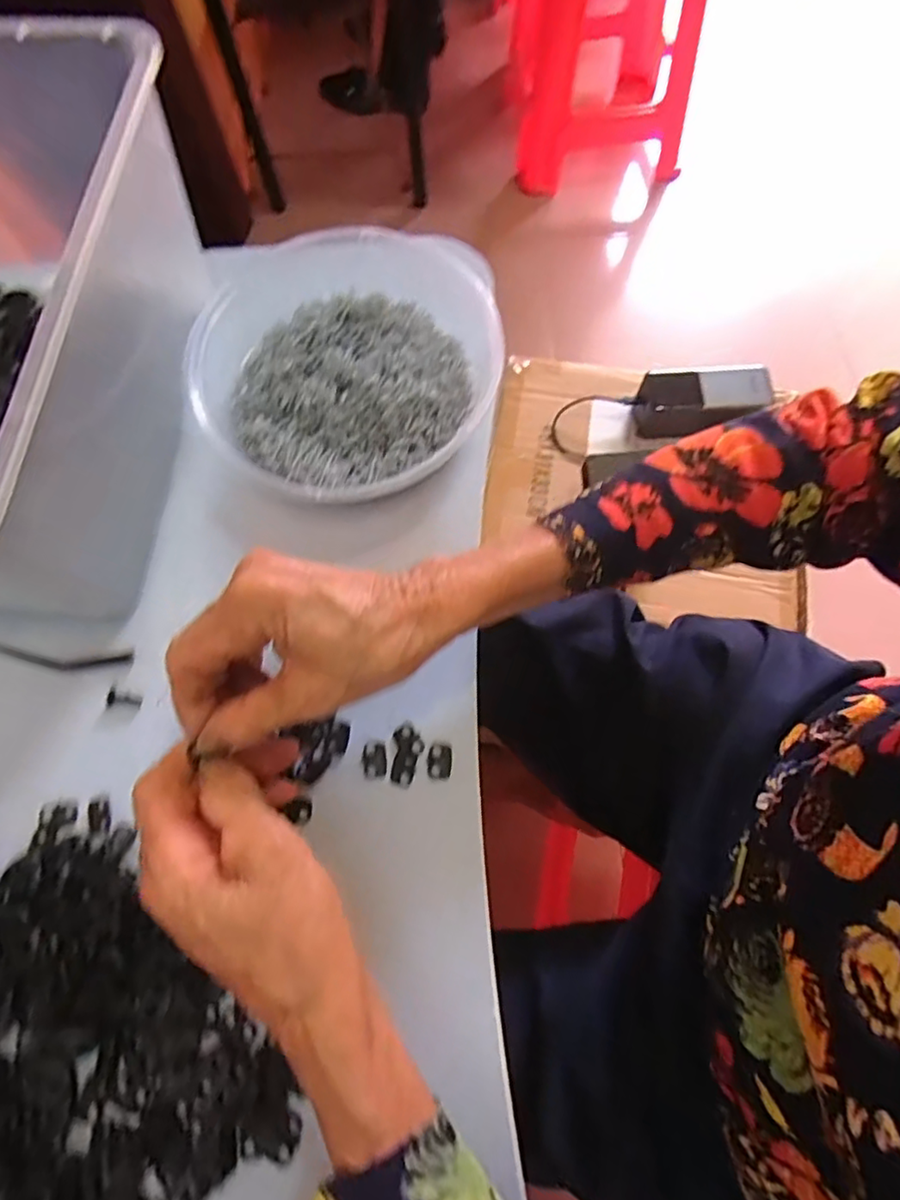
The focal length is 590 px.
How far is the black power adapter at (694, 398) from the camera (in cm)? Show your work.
Opposite edges: (632, 407), (774, 399)
Physical size ~ 15.2 cm
Apparent size = sqrt((774 - 632)**2 + (407 - 399)**2) = 142 px
Depth = focal length * physical size / apparent size = 590 * 15.2 / 142 = 63.2 cm
